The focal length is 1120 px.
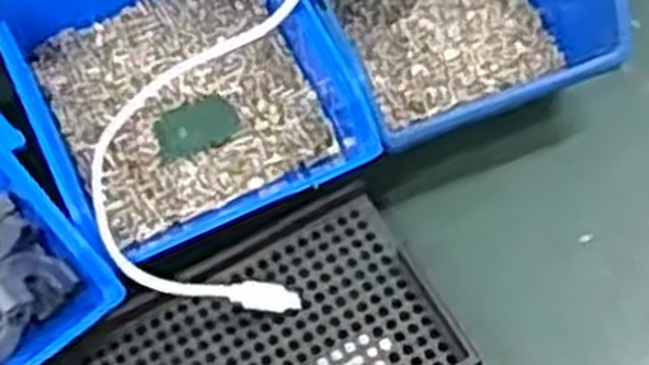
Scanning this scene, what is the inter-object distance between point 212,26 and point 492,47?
120mm

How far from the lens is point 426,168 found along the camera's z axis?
1.533 ft

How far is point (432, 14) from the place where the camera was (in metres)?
0.492

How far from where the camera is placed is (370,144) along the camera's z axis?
0.421 m

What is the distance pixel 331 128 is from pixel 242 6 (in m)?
0.070

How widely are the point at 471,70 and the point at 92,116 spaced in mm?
159

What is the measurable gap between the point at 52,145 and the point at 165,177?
0.058 meters

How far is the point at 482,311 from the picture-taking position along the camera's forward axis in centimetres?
42.4

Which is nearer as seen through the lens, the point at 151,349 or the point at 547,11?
the point at 151,349

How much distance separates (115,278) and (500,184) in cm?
16.1

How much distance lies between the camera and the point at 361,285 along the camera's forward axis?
0.431 meters

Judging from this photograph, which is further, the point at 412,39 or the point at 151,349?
the point at 412,39

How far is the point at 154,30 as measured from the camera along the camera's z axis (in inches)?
18.78

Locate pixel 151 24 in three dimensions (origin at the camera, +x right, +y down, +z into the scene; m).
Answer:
(-0.073, -0.067, 0.478)

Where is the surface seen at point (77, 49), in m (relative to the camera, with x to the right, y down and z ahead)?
(-0.103, -0.056, 0.472)

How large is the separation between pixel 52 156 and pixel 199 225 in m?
0.065

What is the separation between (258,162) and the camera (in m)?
0.457

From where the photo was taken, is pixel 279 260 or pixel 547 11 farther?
pixel 547 11

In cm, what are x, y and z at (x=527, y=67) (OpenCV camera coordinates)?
(8.6, -4.9, 47.7)

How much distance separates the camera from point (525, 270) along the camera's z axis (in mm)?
430

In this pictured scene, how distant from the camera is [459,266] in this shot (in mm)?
435
